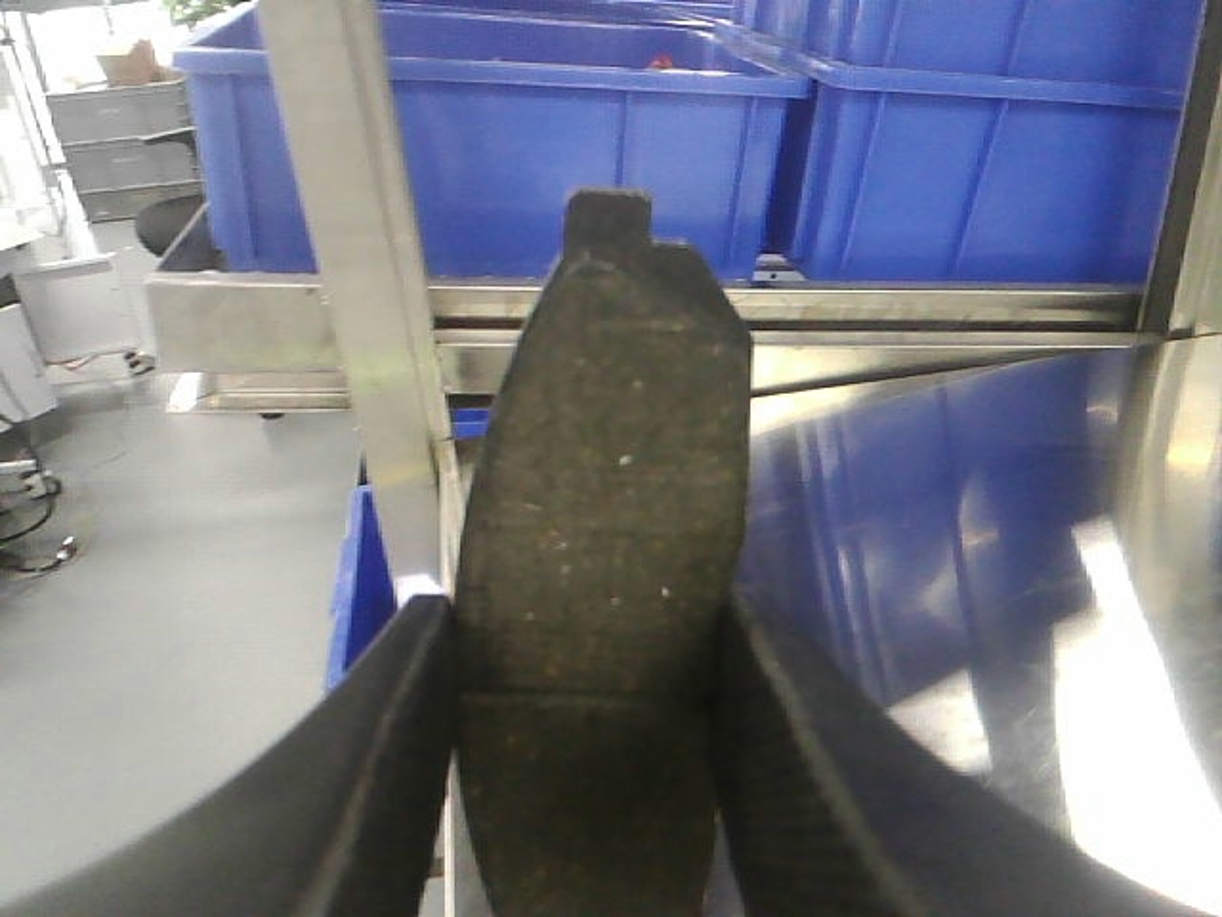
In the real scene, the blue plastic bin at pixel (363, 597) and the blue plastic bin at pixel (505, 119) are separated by 53.4 centimetres, point to point.
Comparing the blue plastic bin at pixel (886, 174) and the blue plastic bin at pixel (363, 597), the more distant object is the blue plastic bin at pixel (363, 597).
